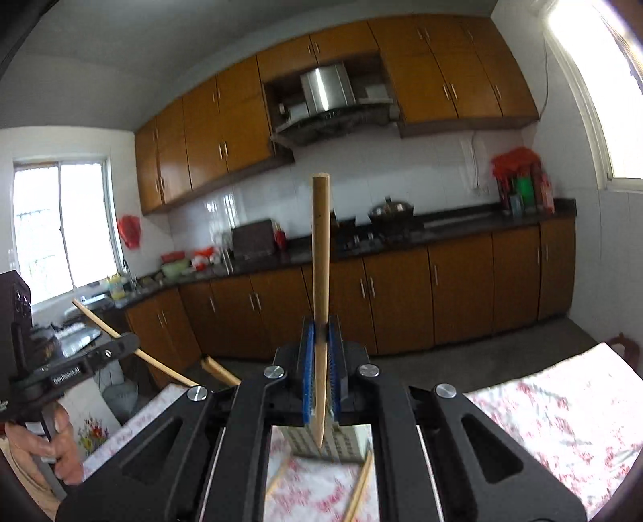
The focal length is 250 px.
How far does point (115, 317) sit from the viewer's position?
1.319 m

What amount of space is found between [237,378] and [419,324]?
1331 mm

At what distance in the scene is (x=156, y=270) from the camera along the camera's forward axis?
2.179m

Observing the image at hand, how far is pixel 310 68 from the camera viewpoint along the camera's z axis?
4.587 feet

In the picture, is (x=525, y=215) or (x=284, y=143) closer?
(x=525, y=215)

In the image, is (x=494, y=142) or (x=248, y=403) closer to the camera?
(x=248, y=403)

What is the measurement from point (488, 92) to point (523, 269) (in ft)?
4.001

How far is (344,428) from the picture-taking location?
27.7 centimetres

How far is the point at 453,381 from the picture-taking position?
3.664 feet

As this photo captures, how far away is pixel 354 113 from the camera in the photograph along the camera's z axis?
1360 millimetres

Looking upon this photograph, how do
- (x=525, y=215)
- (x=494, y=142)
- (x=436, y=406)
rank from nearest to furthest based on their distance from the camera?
1. (x=436, y=406)
2. (x=525, y=215)
3. (x=494, y=142)

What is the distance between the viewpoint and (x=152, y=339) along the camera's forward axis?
1.471m

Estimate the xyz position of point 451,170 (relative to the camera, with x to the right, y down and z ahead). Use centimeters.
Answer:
(102.0, -70.9, 165.1)

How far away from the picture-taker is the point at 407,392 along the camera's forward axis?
67 mm

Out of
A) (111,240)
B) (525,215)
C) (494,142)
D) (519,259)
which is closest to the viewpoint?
(519,259)

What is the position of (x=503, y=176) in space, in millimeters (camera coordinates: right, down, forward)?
(1378, -639, 1424)

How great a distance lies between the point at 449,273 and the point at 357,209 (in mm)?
898

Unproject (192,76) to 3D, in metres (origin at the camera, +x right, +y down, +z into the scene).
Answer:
(-1.234, -1.779, 1.647)

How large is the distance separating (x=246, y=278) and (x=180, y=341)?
86.2cm

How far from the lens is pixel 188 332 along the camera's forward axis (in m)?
1.857

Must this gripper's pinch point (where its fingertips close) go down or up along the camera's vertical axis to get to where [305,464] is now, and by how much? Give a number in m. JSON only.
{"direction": "down", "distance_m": 0.306}

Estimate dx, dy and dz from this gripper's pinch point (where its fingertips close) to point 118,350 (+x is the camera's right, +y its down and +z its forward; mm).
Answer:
(-185, 45, 29)

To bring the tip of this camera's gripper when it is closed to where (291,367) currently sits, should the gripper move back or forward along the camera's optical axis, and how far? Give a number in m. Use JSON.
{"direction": "back", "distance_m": 0.045}

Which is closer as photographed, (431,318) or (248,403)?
(248,403)

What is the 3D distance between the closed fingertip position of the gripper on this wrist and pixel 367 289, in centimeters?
134.7

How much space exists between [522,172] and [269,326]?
216.9 centimetres

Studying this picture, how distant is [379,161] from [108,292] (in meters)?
2.497
